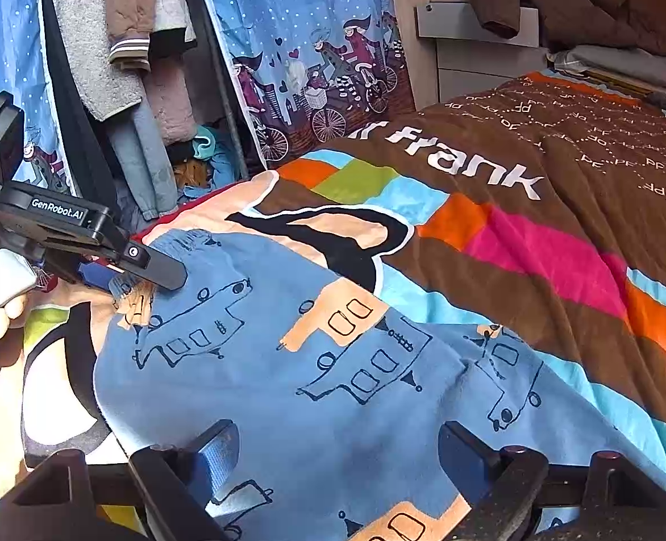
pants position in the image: <334, 367>
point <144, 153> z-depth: 85 cm.
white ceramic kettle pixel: No white ceramic kettle visible.
